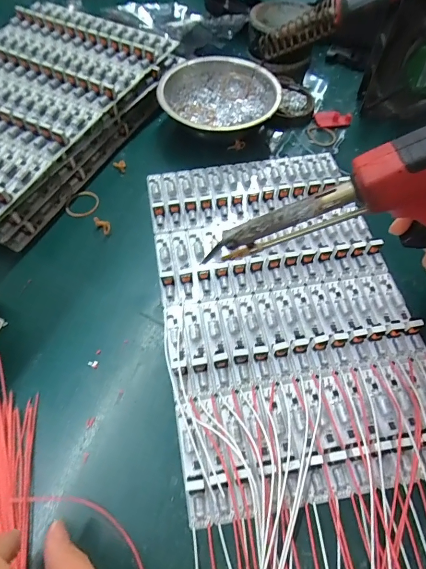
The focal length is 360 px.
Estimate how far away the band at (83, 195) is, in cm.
34.5
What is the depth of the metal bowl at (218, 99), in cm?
38.9
